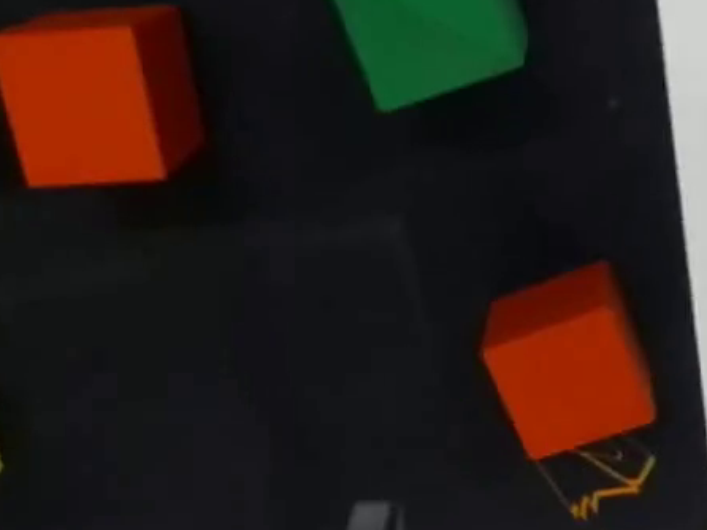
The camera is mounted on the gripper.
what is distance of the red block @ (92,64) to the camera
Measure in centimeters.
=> Close to 36.4cm.
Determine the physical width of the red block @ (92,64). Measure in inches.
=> roughly 2.4in
